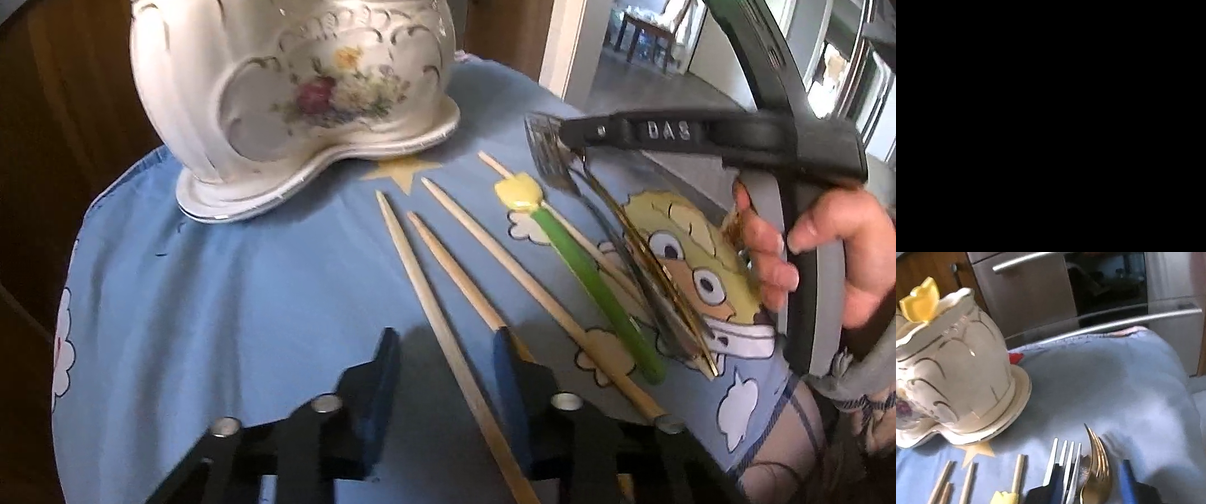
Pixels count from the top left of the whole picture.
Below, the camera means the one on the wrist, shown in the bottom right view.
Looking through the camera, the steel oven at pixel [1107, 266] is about 47 cm away.
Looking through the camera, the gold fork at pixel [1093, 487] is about 12 cm away.
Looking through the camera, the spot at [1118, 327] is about 53 cm away.
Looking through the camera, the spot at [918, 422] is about 19 cm away.
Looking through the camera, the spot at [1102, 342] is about 24 cm away.
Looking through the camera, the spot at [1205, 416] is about 68 cm away.
